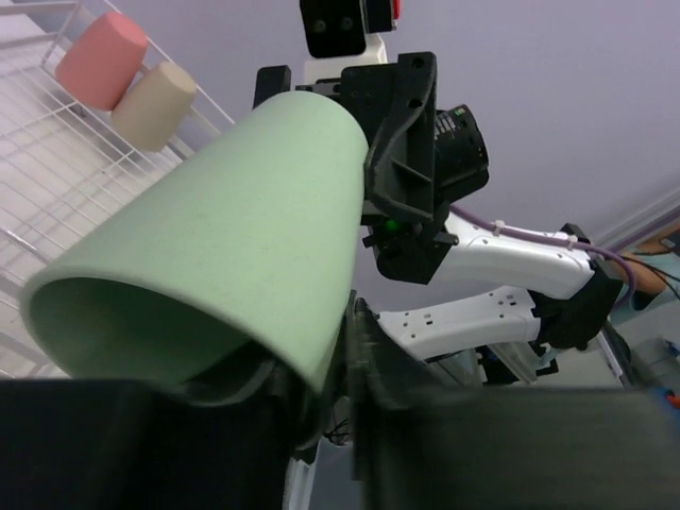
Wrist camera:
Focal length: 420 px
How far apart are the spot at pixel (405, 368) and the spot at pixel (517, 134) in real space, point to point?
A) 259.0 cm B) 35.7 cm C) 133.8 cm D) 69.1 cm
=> D)
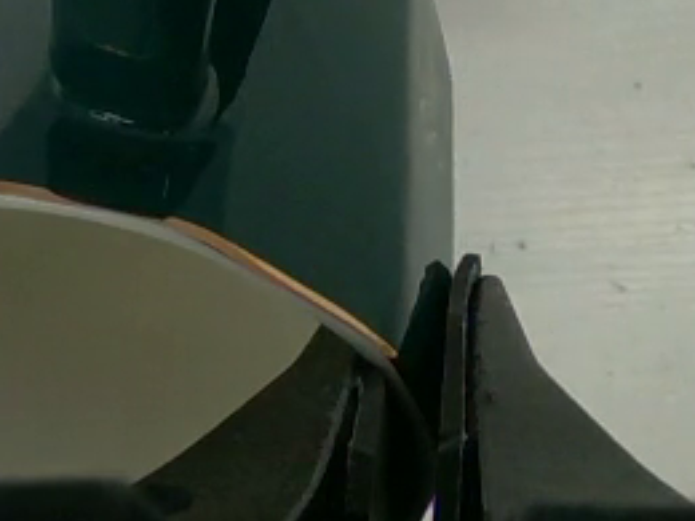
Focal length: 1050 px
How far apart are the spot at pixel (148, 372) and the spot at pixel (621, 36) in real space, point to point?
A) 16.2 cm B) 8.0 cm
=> A)
